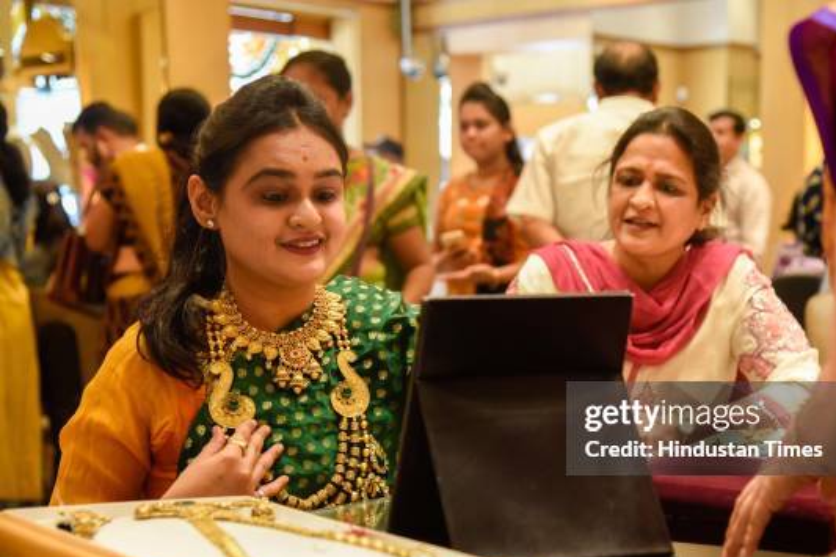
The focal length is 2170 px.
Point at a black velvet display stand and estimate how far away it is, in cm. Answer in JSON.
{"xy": [521, 438], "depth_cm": 189.5}
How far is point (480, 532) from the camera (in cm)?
183.0
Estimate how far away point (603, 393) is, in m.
1.950
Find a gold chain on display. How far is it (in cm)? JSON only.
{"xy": [265, 521], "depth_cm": 184.0}
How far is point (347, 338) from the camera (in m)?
2.420
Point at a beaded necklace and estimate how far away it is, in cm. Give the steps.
Position in the image: (297, 377)
Edges: (221, 292), (385, 495)
Span in pixels = sqrt((385 - 221)^2 + (495 - 292)^2) = 261 px
True span: about 28.4 cm
Distance from the camera = focal length * true span / span in pixels = 2170 * 28.4 / 261 = 236.1 cm
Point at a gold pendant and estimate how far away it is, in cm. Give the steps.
Position in the image: (226, 399)
Edges: (214, 361), (237, 424)
Span in pixels = sqrt((237 - 214)^2 + (424 - 361)^2) = 67 px
True span: about 7.2 cm
Distance from the camera = focal length * true span / span in pixels = 2170 * 7.2 / 67 = 233.2 cm
